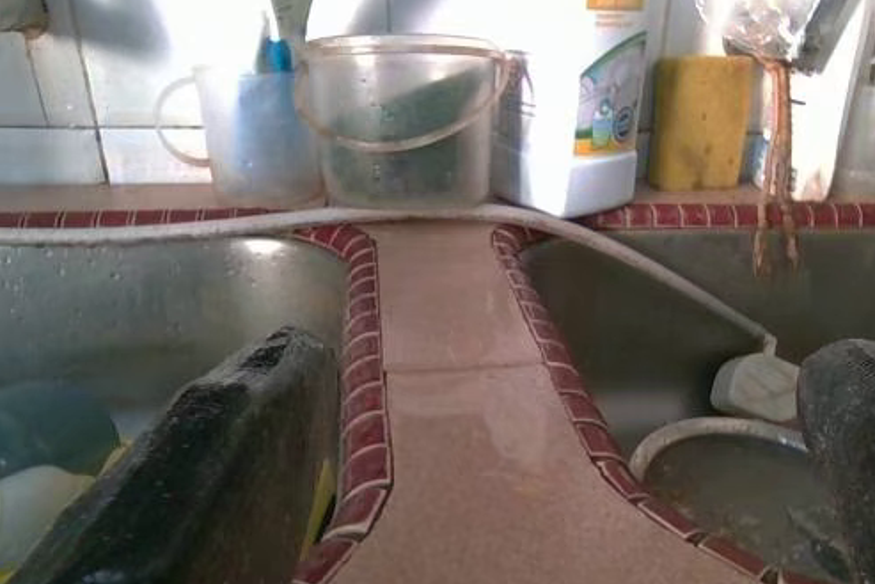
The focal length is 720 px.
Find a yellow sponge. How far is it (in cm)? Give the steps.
Pixel: (703, 89)
Edge pixels: (694, 187), (705, 56)
Size in pixels = √((705 − 694)² + (187 − 56)²) = 131 px
Physical size ≈ 8.6 cm
Depth = focal length × physical size / size in pixels = 720 × 8.6 / 131 = 47.3 cm
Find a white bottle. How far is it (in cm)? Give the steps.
Pixel: (565, 157)
Edge pixels: (508, 46), (645, 67)
Size in pixels = √((645 − 508)² + (67 − 46)²) = 139 px
Physical size ≈ 8.1 cm
Depth = focal length × physical size / size in pixels = 720 × 8.1 / 139 = 42.0 cm
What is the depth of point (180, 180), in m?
0.475
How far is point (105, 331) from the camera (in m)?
0.421
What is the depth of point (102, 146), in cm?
46.1
